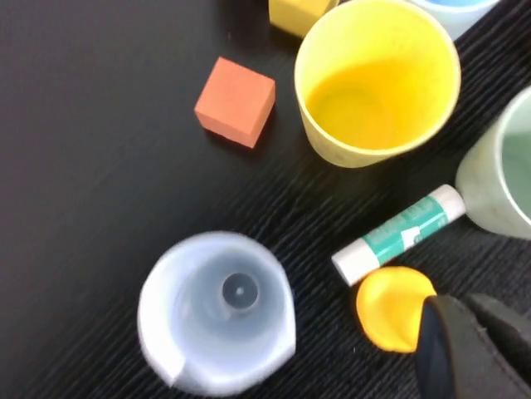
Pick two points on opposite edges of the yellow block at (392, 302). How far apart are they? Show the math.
Actual size ~ 4.7 cm
Edges: (377, 345), (406, 267)
Size in the image = sqrt((406 - 377)**2 + (345 - 267)**2) = 83 px
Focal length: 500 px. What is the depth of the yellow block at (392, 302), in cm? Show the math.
Distance from the camera = focal length * actual size / size in the image = 500 * 4.7 / 83 = 28.3 cm
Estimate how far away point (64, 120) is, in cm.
33.5
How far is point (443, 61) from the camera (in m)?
0.239
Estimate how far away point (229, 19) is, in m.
0.347
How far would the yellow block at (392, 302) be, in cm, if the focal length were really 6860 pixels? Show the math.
Distance from the camera = focal length * actual size / size in the image = 6860 * 4.7 / 83 = 388.5 cm
